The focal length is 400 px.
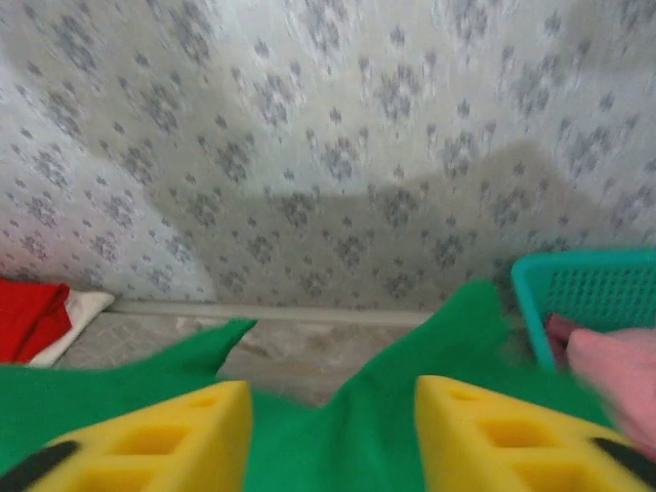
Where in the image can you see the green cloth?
(338, 451)

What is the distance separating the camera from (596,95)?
0.330 m

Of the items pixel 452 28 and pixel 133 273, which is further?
pixel 133 273

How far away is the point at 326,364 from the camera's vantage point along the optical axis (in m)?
0.494

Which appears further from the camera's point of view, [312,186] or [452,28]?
[312,186]

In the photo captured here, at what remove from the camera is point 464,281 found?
1.646 feet

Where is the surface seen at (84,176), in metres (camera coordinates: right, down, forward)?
(-0.290, -0.083, 0.470)

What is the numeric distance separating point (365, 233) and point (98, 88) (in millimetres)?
313

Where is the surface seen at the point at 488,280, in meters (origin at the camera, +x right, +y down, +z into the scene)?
(0.197, 0.042, 0.495)

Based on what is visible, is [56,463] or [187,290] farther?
[187,290]

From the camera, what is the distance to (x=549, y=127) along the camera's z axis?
0.354 m

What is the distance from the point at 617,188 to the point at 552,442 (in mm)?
411

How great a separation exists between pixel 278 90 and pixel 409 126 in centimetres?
12.6

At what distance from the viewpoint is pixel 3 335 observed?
538mm

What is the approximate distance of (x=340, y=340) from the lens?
0.516 meters

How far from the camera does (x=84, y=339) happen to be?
567mm

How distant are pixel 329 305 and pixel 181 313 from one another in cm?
21.7

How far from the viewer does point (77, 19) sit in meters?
0.348
